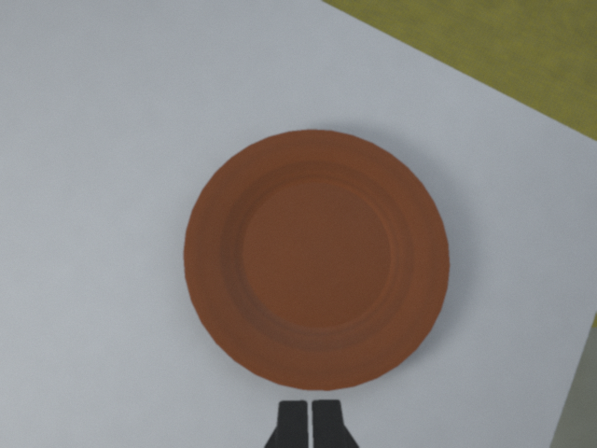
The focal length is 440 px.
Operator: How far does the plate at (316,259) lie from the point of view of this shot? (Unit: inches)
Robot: Roughly 14.8 in.
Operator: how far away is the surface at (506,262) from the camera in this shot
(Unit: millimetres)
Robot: Roughly 390 mm.
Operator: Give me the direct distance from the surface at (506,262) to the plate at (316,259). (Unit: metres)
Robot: Roughly 0.171 m.
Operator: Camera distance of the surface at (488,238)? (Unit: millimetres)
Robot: Roughly 396 mm.
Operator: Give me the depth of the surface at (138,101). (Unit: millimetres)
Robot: Roughly 413 mm.
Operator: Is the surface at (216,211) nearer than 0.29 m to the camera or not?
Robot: No.
